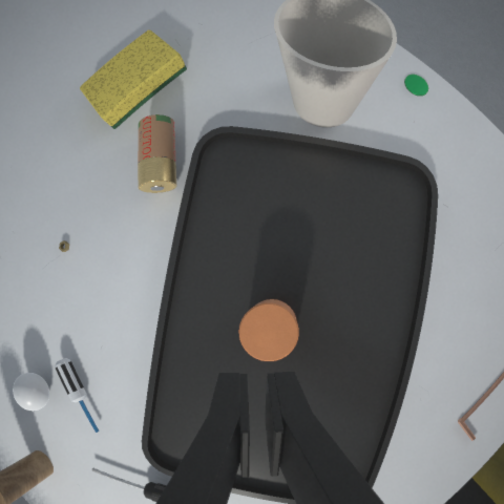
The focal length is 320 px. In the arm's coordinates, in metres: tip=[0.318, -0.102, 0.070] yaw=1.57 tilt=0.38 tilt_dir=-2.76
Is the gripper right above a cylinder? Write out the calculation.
Cylinder: at (269, 331)
Going straight down, the gripper lands at: (272, 338)
Offset right in the picture ≈ -0.002 m
Offset up in the picture ≈ 0.005 m
Picture right, in the arm's axes = (cos(yaw), sin(yaw)) = (cos(1.57), sin(1.57)) = (0.001, 1.000)
Picture up, in the arm's axes = (-sin(yaw), cos(yaw)) = (-1.000, 0.001)
Move = offset right × picture right + offset up × picture up = -0.002 × (0.001, 1.000) + 0.005 × (-1.000, 0.001) = (-0.005, -0.002) m
New position = tip + move = (0.318, -0.102) + (-0.005, -0.002) = (0.313, -0.104) m
Distance to move = √((-0.005)² + (-0.002)²) = 0.005 m
Lined up (within 0.02 m)? 0.005 < 0.02, so yes
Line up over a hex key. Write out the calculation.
Hex key: at (483, 399)
Going straight down, the gripper lands at: (272, 338)
Offset right in the picture ≈ 0.194 m
Offset up in the picture ≈ -0.077 m
Picture right, in the arm's axes = (cos(yaw), sin(yaw)) = (cos(1.57), sin(1.57)) = (0.001, 1.000)
Picture up, in the arm's axes = (-sin(yaw), cos(yaw)) = (-1.000, 0.001)
Move = offset right × picture right + offset up × picture up = 0.194 × (0.001, 1.000) + (-0.077) × (-1.000, 0.001) = (0.077, 0.194) m
New position = tip + move = (0.318, -0.102) + (0.077, 0.194) = (0.395, 0.092) m
Distance to move = √(0.077² + 0.194²) = 0.209 m
Lined up before moving (within 0.02 m)? 0.209 ≥ 0.02, so no
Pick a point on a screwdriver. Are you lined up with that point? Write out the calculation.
Screwdriver: at (74, 385)
Going straight down, the gripper lands at: (272, 338)
Offset right in the picture ≈ -0.183 m
Offset up in the picture ≈ -0.062 m
Picture right, in the arm's axes = (cos(yaw), sin(yaw)) = (cos(1.57), sin(1.57)) = (0.001, 1.000)
Picture up, in the arm's axes = (-sin(yaw), cos(yaw)) = (-1.000, 0.001)
Move = offset right × picture right + offset up × picture up = -0.183 × (0.001, 1.000) + (-0.062) × (-1.000, 0.001) = (0.062, -0.183) m
New position = tip + move = (0.318, -0.102) + (0.062, -0.183) = (0.380, -0.285) m
Distance to move = √(0.062² + (-0.183)²) = 0.193 m
Lined up (within 0.02 m)? 0.193 ≥ 0.02, so no
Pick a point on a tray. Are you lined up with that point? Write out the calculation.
Tray: at (307, 256)
Going straight down, the gripper lands at: (272, 338)
Offset right in the picture ≈ 0.026 m
Offset up in the picture ≈ 0.057 m
Picture right, in the arm's axes = (cos(yaw), sin(yaw)) = (cos(1.57), sin(1.57)) = (0.001, 1.000)
Picture up, in the arm's axes = (-sin(yaw), cos(yaw)) = (-1.000, 0.001)
Move = offset right × picture right + offset up × picture up = 0.026 × (0.001, 1.000) + 0.057 × (-1.000, 0.001) = (-0.057, 0.026) m
New position = tip + move = (0.318, -0.102) + (-0.057, 0.026) = (0.261, -0.076) m
Distance to move = √((-0.057)² + 0.026²) = 0.063 m
Lined up (within 0.02 m)? 0.063 ≥ 0.02, so no
